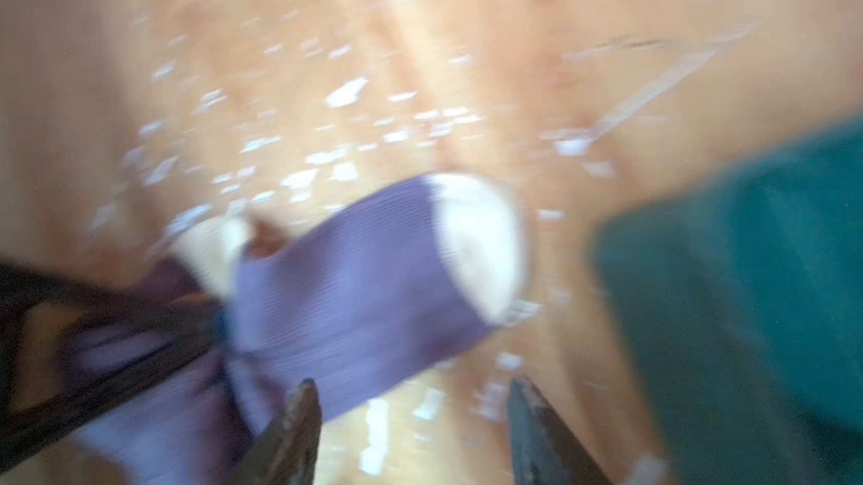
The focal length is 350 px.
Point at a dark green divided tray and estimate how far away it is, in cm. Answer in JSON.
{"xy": [745, 373], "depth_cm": 12.1}
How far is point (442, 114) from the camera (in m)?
0.204
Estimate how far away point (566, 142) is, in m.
0.210
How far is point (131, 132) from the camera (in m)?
0.182
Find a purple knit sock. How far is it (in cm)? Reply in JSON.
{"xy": [350, 310], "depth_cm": 17.2}
